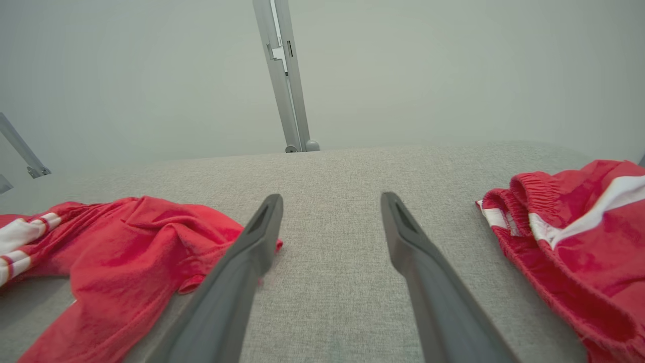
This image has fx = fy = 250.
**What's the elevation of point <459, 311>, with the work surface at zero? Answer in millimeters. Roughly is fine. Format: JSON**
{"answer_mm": 113}

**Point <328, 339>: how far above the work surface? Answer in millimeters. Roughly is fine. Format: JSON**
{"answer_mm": 0}

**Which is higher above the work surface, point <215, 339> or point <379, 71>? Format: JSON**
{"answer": "point <215, 339>"}

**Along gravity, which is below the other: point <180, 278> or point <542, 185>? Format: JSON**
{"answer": "point <180, 278>"}

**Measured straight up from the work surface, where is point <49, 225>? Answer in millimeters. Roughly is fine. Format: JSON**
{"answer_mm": 53}

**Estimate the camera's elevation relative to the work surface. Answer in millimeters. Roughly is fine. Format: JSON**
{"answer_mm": 175}

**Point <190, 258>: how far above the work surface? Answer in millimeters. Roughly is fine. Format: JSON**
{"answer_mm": 32}

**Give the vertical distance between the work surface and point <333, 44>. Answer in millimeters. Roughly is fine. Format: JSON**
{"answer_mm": 122}

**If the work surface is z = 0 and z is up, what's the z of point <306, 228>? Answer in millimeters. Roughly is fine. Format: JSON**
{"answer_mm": 0}

